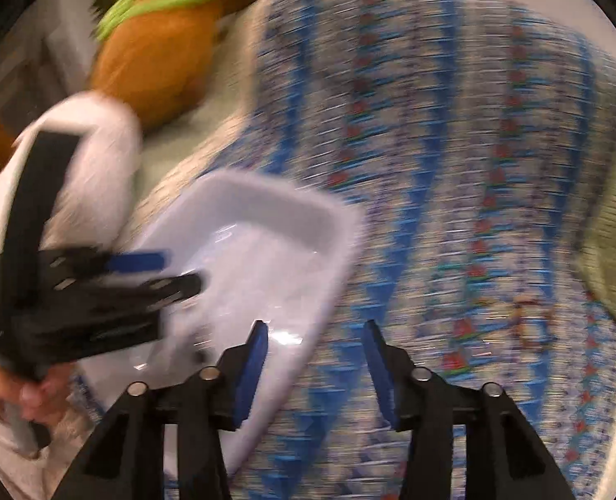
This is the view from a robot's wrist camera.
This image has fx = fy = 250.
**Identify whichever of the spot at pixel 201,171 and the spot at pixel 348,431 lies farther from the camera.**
The spot at pixel 201,171

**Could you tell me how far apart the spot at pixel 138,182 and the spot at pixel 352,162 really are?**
12.4 inches

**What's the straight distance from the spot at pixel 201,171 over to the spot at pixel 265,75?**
7.1 inches

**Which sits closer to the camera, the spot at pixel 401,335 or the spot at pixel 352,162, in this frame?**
The spot at pixel 401,335

